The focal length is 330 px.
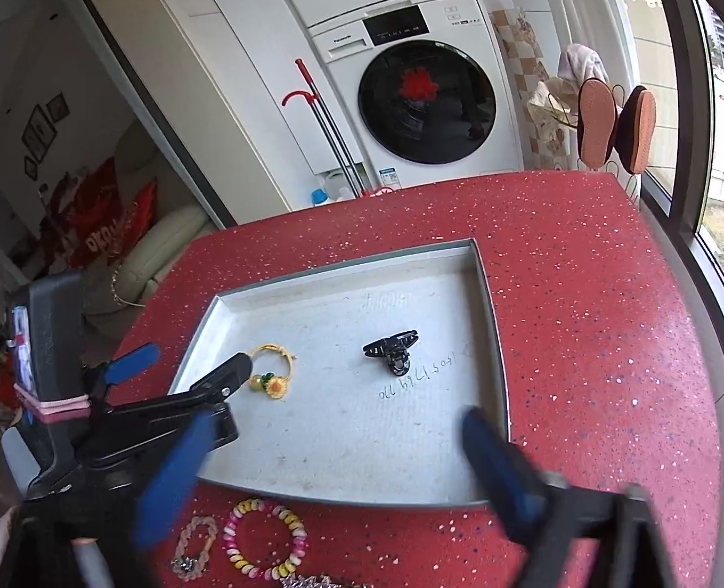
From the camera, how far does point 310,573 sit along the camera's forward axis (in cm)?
15.3

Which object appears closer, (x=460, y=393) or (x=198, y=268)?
(x=460, y=393)

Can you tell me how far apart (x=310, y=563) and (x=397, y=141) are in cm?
127.3

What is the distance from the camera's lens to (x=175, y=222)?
1121 millimetres

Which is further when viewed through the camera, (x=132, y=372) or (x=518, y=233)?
(x=518, y=233)

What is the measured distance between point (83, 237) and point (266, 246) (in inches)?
82.76

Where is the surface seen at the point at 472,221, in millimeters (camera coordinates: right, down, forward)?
(123, -82, 346)

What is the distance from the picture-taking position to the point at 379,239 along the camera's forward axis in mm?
382

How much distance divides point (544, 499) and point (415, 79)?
1.21 meters

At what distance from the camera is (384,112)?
1.08 metres

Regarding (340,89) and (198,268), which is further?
(340,89)

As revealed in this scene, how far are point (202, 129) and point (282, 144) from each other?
33.0 cm

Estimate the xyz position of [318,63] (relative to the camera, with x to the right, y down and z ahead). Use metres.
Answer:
(-0.138, -0.857, 0.986)

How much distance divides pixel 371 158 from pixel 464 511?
1290mm

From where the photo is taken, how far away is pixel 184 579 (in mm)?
159

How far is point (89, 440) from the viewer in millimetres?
101

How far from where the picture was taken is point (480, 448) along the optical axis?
8.7cm

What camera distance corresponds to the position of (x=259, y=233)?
52.3 cm

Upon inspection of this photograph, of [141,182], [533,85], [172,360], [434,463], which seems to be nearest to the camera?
[434,463]

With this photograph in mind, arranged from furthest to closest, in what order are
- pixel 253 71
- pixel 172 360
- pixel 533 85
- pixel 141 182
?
pixel 141 182 > pixel 253 71 > pixel 533 85 > pixel 172 360

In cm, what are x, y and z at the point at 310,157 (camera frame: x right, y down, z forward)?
(-21.1, -59.2, 131.5)

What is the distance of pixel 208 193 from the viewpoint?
116.7cm

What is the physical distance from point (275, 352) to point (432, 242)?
19.8cm
